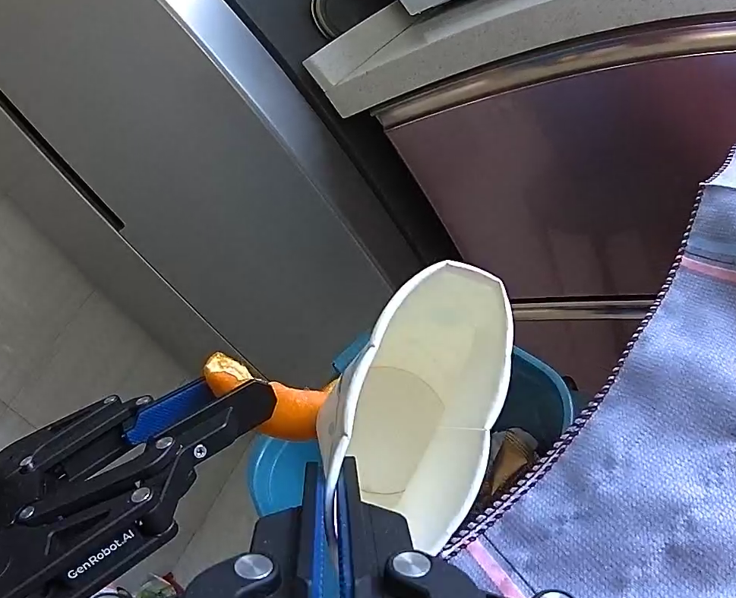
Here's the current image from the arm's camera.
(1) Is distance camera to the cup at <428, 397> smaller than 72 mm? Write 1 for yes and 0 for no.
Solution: 0
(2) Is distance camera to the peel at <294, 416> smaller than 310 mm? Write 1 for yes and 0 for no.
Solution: 1
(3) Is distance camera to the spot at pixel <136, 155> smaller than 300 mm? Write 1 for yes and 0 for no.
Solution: 0
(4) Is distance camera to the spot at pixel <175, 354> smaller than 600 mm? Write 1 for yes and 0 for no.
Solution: 0
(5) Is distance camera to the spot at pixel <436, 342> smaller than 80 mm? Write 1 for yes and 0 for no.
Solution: 0
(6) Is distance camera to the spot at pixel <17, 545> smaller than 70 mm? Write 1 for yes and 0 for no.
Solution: 0
